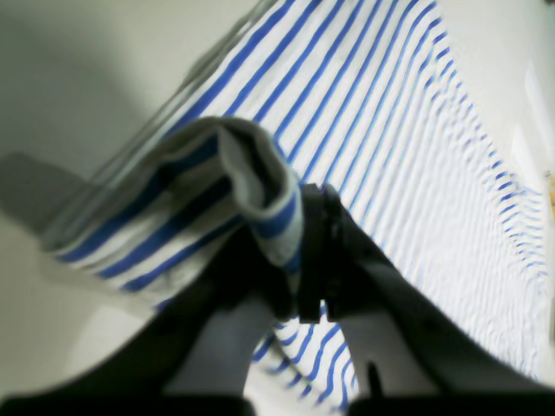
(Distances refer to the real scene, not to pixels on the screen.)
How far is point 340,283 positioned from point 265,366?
0.125m

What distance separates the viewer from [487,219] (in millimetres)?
419

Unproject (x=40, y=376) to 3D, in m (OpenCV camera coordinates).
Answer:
(-0.090, 0.064, 0.128)

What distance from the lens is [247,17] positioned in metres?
0.210

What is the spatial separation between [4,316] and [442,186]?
36.8 centimetres

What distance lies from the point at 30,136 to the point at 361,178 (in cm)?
21.0

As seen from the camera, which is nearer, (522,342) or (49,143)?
(49,143)

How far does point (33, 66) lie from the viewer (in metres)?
0.142

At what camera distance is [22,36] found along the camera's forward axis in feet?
0.463

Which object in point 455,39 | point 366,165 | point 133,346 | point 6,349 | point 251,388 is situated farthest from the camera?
point 455,39

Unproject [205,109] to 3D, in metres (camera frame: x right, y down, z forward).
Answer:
(-0.039, -0.054, 0.182)

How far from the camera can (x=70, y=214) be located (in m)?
0.142

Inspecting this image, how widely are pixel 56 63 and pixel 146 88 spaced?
0.037m

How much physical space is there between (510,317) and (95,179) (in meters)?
0.545

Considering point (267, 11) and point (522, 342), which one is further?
point (522, 342)

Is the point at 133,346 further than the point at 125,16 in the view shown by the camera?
No

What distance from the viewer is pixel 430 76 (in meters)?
0.357

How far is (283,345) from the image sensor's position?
19.8 centimetres

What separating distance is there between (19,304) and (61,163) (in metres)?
0.058

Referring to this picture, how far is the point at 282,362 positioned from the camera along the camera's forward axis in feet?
0.647

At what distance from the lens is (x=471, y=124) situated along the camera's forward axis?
414 mm

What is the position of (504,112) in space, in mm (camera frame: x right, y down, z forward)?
(390, -164, 521)

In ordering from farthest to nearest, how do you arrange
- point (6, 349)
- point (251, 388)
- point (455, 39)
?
1. point (455, 39)
2. point (251, 388)
3. point (6, 349)
